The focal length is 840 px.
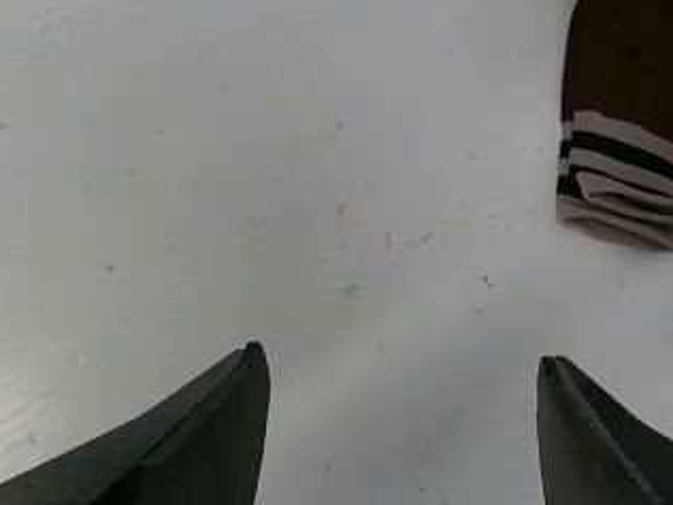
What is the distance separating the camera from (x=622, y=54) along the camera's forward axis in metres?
0.437

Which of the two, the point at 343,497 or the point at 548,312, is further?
the point at 548,312

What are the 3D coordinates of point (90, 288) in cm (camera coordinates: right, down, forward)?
(-10.1, 1.5, 36.1)

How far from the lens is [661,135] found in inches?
16.96

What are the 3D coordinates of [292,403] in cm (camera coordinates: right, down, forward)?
(-1.8, 6.6, 36.8)

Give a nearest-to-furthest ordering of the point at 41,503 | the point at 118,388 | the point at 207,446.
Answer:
the point at 41,503 → the point at 207,446 → the point at 118,388

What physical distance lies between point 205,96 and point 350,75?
70 mm

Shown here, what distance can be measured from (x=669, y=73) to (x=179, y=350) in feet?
0.966

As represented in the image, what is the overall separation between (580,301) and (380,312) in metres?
0.105

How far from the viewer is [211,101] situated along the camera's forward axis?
0.390 m

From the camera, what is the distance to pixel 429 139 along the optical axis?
1.344 feet

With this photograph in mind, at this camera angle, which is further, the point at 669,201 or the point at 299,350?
the point at 669,201

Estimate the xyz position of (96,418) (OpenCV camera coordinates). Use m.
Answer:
(-0.097, 0.068, 0.350)

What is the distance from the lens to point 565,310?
406 millimetres

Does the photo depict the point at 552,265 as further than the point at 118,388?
Yes

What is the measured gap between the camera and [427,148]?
40.8 cm

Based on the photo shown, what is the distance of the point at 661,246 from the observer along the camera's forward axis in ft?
1.380

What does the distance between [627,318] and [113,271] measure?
0.248 meters

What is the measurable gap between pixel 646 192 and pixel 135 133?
0.246m

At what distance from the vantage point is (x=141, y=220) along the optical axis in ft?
1.218

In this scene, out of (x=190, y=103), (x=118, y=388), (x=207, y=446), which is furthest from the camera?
(x=190, y=103)

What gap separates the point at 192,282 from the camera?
37.0 cm

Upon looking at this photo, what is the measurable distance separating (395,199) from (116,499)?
0.322m
